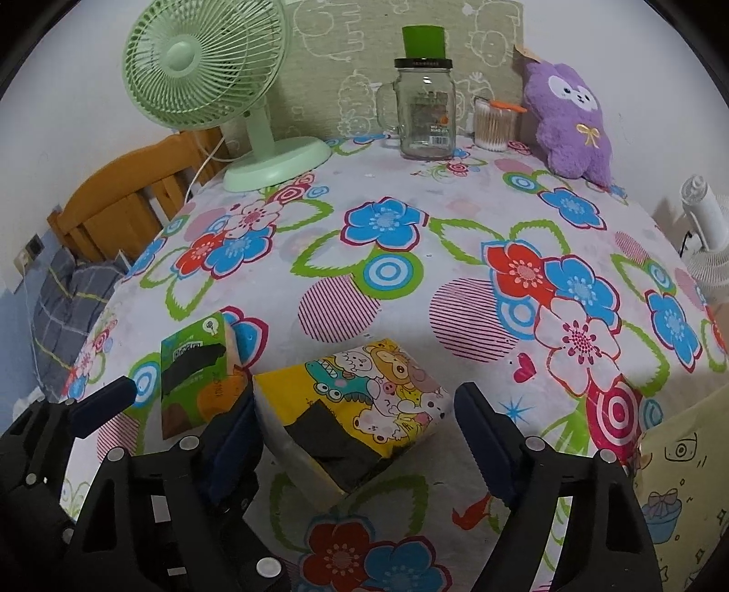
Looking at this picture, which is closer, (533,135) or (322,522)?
(322,522)

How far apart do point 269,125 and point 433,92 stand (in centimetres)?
23.0

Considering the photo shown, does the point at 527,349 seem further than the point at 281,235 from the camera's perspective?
No

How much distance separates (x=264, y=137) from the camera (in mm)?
326

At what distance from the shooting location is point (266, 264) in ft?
0.716

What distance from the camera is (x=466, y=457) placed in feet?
0.366

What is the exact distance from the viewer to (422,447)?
0.119 m

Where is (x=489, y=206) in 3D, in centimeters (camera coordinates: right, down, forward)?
(12.1, -10.0, 23.5)

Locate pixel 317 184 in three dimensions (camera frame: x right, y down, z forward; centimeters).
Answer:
(-5.2, -14.8, 30.1)

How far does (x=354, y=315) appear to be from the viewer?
17.3 cm

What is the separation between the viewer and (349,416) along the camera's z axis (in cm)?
9.2

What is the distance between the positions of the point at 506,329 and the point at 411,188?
185 millimetres

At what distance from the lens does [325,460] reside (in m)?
0.078

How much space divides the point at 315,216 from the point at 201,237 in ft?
0.455

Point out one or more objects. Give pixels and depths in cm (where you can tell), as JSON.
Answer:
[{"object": "yellow cartoon tissue pack", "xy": [359, 410], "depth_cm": 9.6}, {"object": "wooden headboard", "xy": [119, 200]}, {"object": "glass mug jar", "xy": [426, 114]}, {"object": "green tissue pack", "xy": [196, 378], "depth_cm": 12.6}, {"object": "white fan", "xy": [705, 237]}, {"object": "purple plush toy", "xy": [569, 119]}]

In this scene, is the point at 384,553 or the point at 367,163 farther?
the point at 367,163

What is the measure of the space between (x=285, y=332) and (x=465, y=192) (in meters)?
0.221

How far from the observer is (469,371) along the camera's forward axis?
140mm
